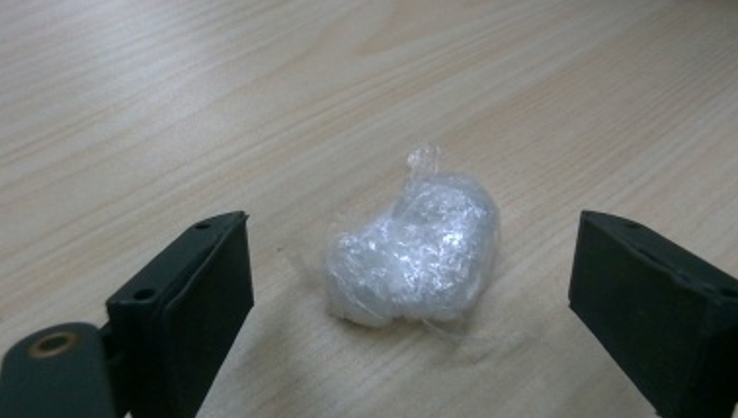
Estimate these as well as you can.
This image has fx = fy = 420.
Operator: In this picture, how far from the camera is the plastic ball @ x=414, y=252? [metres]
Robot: Around 0.103 metres.
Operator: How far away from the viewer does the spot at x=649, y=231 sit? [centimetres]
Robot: Around 7.7 centimetres.
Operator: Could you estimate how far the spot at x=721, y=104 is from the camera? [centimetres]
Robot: Around 14.8 centimetres.
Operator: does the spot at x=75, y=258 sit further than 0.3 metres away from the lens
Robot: No.
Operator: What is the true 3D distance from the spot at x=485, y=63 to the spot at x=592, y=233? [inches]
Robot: Around 4.0 inches.
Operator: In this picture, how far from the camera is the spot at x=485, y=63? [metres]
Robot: Around 0.163 metres.
